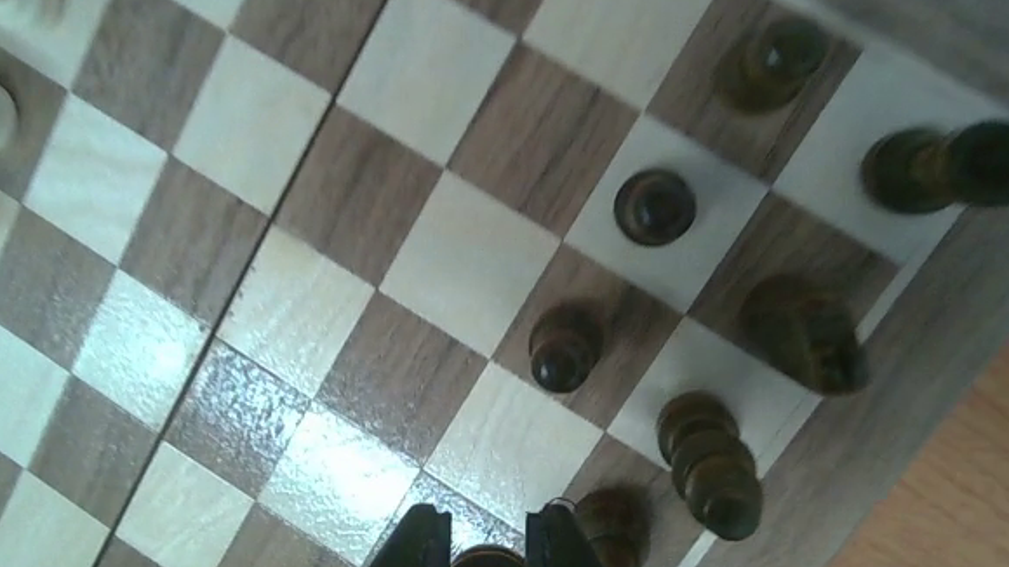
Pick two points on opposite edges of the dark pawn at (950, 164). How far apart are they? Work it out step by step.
Real size ≈ 1.1 cm
Edge pixels: (948, 134), (954, 202)
Apparent size = sqrt((954 - 948)^2 + (202 - 134)^2) = 68 px
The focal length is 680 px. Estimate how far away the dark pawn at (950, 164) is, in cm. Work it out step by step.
Distance from the camera = focal length * real size / apparent size = 680 * 1.1 / 68 = 11.0 cm
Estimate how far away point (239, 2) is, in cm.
14.8
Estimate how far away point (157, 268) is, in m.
0.160
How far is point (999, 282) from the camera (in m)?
0.132
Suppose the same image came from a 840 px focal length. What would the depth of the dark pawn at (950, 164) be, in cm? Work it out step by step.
Distance from the camera = focal length * real size / apparent size = 840 * 1.1 / 68 = 13.6 cm
